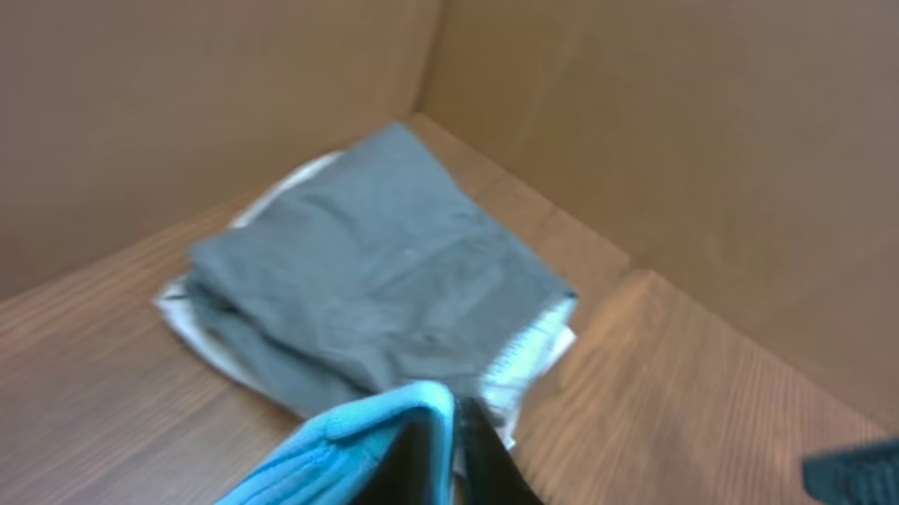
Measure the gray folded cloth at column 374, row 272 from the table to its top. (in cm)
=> 12.1 cm.
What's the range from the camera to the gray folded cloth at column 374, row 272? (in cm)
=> 36.5 cm.
